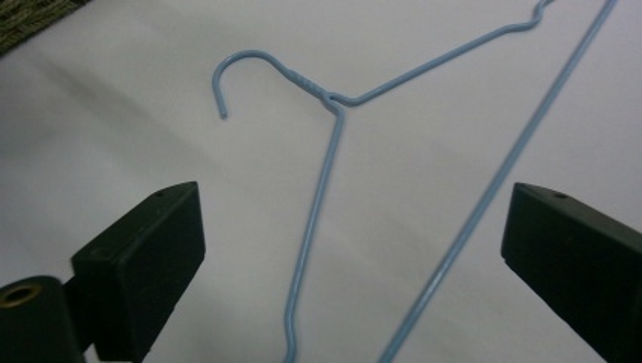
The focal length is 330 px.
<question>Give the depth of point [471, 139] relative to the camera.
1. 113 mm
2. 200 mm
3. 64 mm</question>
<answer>2</answer>
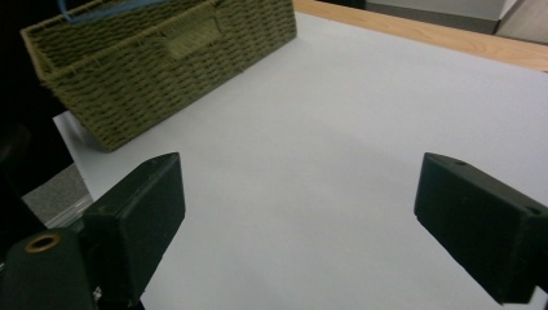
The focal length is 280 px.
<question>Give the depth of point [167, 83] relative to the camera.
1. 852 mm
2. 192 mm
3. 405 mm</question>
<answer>3</answer>
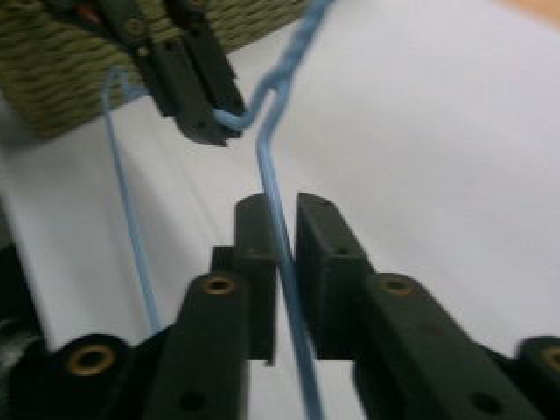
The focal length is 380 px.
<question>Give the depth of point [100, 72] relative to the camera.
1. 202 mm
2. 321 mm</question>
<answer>2</answer>
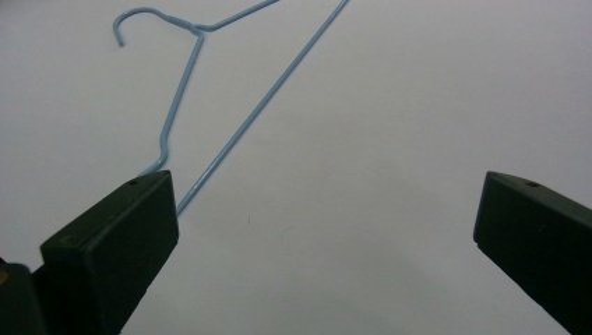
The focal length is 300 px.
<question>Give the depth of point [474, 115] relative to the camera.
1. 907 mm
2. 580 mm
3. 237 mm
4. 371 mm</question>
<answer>3</answer>
